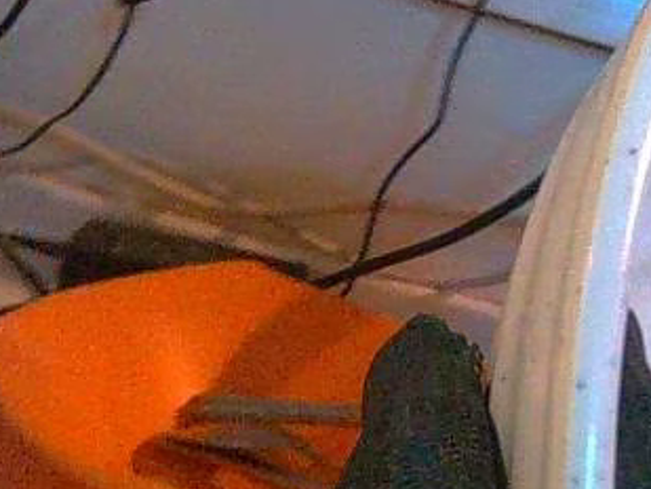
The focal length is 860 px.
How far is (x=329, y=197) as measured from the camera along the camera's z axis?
488 mm

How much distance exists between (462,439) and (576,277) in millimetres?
17

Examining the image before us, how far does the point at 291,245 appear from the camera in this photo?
19.57 inches

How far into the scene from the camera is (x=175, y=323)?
37.4 centimetres

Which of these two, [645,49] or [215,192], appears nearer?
[645,49]

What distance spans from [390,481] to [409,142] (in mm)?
414

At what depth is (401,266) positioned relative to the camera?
49.9 centimetres

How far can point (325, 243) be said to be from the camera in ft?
1.614

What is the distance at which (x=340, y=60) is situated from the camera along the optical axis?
464mm

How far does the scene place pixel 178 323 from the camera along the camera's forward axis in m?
0.375

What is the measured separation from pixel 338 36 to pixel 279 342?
6.77 inches

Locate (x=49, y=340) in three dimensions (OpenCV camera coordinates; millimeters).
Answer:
(-97, 35, 312)

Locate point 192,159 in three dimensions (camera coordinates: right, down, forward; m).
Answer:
(-0.074, -0.047, 0.499)

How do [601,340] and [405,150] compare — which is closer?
[601,340]

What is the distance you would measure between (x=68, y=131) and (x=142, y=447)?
0.231 m

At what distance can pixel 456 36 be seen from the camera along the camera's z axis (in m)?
0.450

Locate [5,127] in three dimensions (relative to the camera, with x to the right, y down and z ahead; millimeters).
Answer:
(-179, -64, 508)

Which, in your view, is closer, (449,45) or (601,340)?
(601,340)

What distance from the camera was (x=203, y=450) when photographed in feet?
1.123

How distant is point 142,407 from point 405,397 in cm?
28.7

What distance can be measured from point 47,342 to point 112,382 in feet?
0.111
